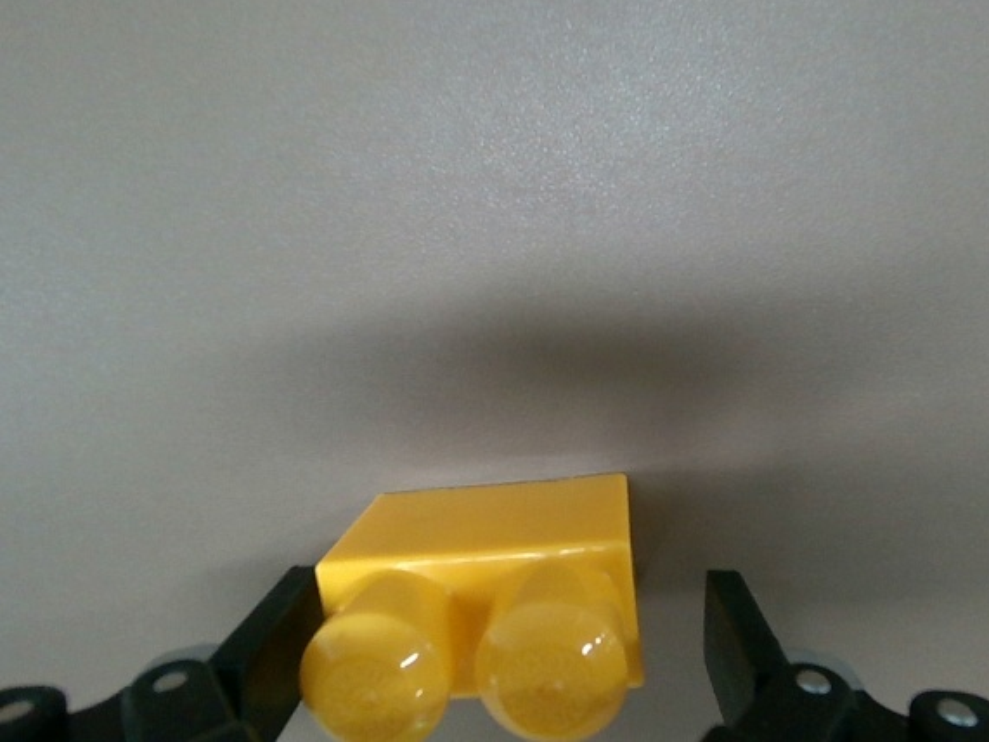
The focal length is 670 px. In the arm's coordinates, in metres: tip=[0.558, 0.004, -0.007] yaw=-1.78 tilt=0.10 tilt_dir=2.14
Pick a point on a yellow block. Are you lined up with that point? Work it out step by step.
Yellow block: pixel (491, 593)
Spot straight below the gripper: (517, 587)
Offset right in the image ≈ 0.000 m
Offset up in the image ≈ 0.016 m
Image right, in the arm's axes = (cos(yaw), sin(yaw)) = (cos(-1.78), sin(-1.78)) = (-0.208, -0.978)
Image up, in the arm's axes = (-sin(yaw), cos(yaw)) = (0.978, -0.208)
Move = offset right × image right + offset up × image up = 0.000 × (-0.208, -0.978) + 0.016 × (0.978, -0.208) = (0.016, -0.003) m
New position = tip + move = (0.558, 0.004) + (0.016, -0.003) = (0.574, 0.001) m
Distance to move = √(0.016² + (-0.003)²) = 0.016 m
Lined up (within 0.02 m)? 0.016 < 0.02, so yes
